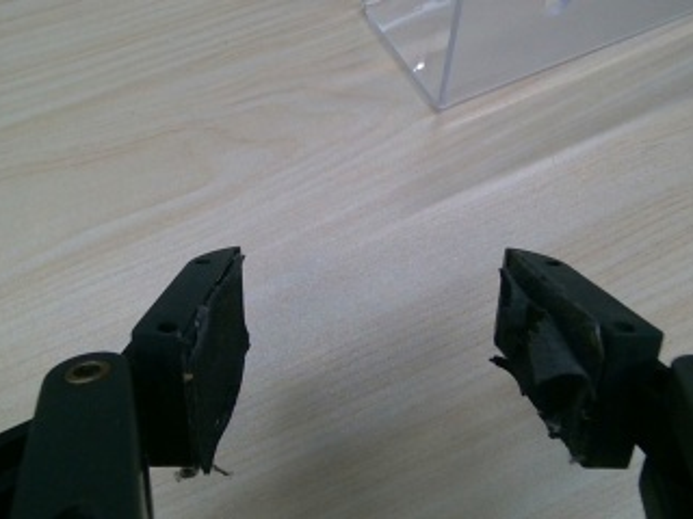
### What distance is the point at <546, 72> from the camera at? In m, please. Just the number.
0.189

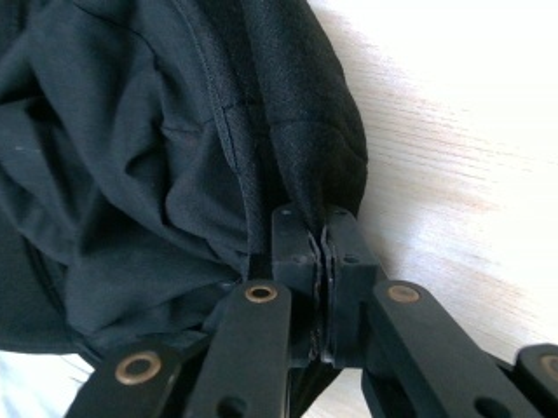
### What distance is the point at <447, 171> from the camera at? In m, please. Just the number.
0.143

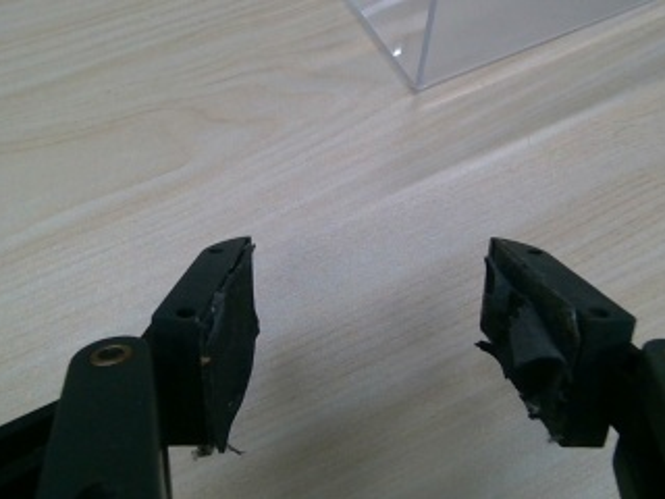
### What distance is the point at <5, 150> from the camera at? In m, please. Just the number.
0.172

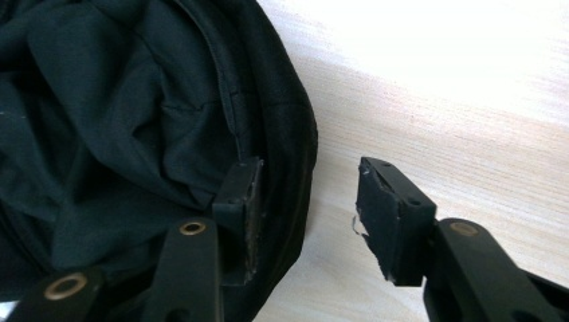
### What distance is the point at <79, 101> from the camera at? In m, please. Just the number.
0.148

